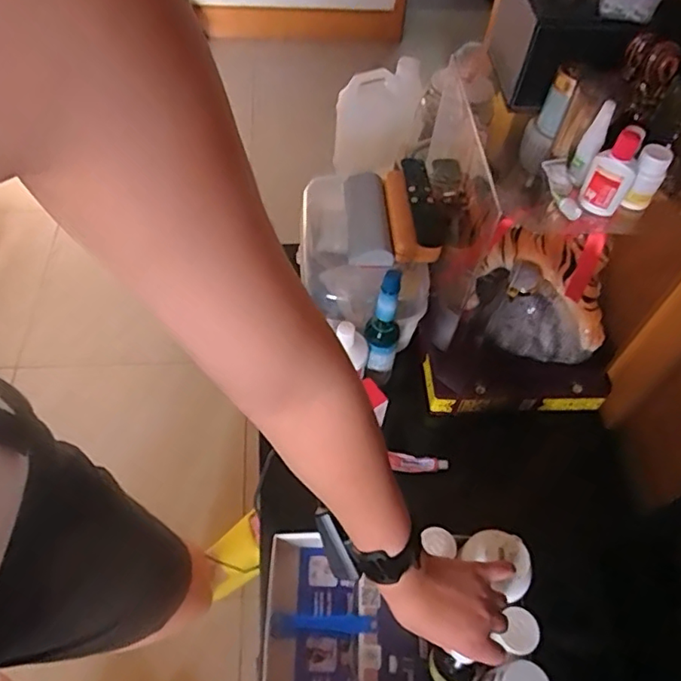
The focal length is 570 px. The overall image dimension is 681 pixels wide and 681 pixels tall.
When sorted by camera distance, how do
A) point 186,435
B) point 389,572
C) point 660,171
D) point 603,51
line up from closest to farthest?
point 389,572 → point 660,171 → point 603,51 → point 186,435

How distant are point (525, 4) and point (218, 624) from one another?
3.696 ft

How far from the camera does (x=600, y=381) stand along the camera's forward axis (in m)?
0.79

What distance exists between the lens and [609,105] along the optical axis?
0.53 m

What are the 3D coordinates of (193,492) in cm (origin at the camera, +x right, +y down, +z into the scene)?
(-33.4, 34.6, 130.5)

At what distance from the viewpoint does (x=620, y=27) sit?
58.4 centimetres

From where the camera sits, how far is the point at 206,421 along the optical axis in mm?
1347

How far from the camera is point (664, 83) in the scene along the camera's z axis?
55.5cm

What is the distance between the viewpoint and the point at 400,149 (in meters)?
1.01

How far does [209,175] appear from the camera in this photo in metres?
0.24

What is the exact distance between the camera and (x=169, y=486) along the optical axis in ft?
4.29

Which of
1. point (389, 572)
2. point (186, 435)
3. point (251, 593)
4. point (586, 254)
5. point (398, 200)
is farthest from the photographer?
point (186, 435)

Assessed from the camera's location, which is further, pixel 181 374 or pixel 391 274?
pixel 181 374

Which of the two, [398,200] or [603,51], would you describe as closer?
[603,51]

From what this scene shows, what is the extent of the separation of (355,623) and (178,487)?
76.4cm

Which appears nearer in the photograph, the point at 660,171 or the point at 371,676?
the point at 660,171

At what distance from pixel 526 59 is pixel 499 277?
30.8cm

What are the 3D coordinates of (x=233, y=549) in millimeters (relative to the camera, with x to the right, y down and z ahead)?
(-200, 393, 1076)

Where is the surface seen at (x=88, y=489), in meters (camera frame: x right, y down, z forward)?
(-0.239, 0.141, 0.542)

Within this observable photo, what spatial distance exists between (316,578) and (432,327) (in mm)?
385

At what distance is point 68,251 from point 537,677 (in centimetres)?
129.0

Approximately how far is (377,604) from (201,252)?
544mm

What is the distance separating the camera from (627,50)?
23.28 inches
